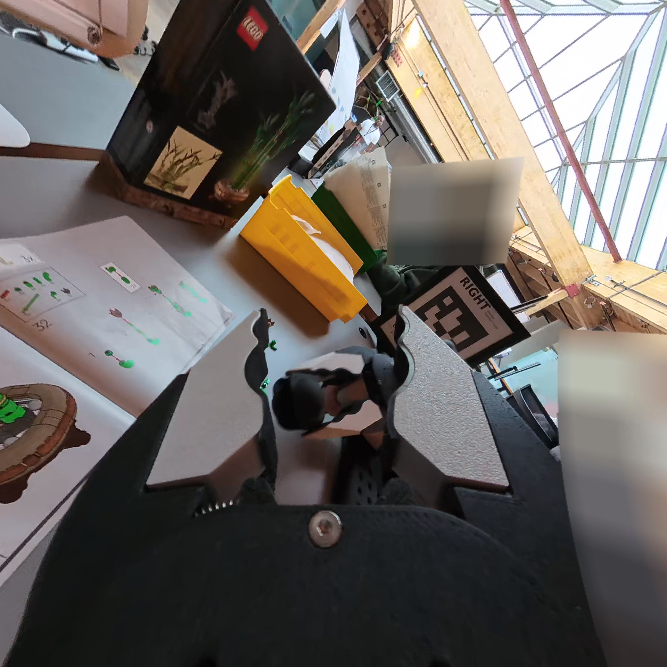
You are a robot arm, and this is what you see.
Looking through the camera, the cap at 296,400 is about 24.2 cm away.
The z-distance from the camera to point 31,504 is 16.9 cm.
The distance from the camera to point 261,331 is 11.9 cm.
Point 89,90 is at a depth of 41.1 cm.
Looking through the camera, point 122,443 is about 6.9 cm away.
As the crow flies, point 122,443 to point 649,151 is 812.3 cm.
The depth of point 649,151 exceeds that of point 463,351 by 423.2 cm.
